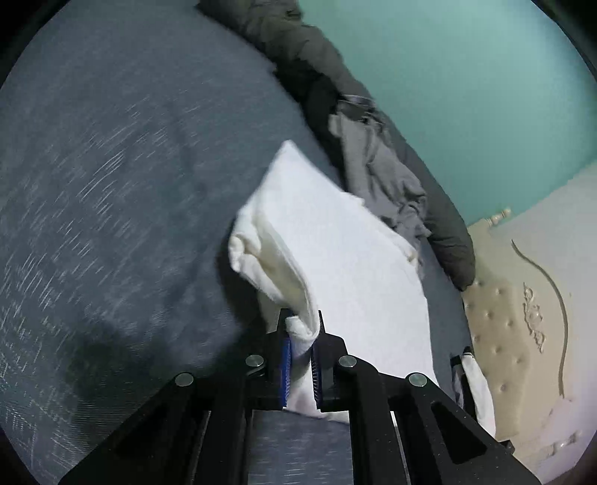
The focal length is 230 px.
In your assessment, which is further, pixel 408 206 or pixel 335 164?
pixel 408 206

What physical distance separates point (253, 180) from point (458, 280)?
1.105m

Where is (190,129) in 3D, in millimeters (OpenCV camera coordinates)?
(-116, -131, 202)

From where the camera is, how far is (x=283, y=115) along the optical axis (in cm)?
38.3

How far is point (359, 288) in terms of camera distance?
273 millimetres

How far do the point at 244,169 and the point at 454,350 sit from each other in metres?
0.853

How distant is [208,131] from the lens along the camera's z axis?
22.2 cm

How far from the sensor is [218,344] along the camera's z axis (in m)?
0.142

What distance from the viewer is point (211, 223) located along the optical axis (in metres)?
0.181

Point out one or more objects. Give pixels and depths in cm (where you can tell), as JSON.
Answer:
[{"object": "cream tufted headboard", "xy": [522, 317]}, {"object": "white garment", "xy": [335, 253], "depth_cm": 26.3}]

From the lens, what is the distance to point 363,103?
524 mm

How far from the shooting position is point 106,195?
0.385 feet

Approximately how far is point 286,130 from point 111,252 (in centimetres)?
34.2

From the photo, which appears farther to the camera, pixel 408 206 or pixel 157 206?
pixel 408 206

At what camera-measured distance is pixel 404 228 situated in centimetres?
47.4

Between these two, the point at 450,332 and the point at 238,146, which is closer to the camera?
the point at 238,146

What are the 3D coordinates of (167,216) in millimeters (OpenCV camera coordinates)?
(-98, -26, 152)

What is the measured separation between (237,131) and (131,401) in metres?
0.304
